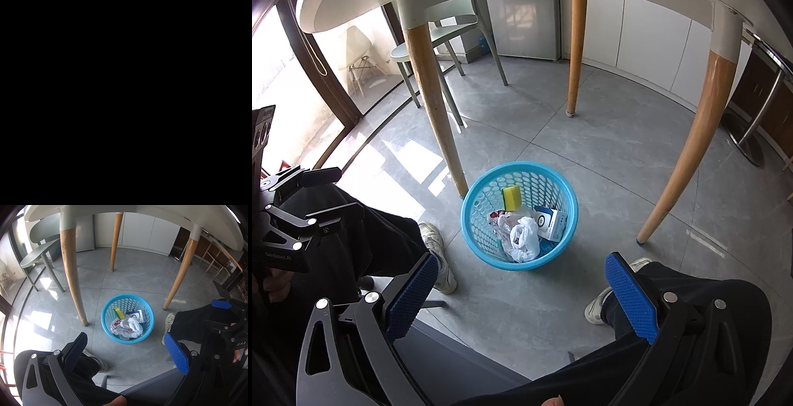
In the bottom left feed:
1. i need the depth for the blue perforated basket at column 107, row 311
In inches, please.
About 19.2 in.
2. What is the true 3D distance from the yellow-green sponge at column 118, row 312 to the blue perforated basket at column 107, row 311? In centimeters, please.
6.2 cm
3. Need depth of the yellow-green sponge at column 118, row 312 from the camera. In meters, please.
Around 0.474 m.
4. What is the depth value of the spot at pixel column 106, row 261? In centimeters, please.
Approximately 104.4 cm.
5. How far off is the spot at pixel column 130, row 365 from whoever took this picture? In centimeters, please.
Looks like 54.7 cm.
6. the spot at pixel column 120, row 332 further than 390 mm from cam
Yep
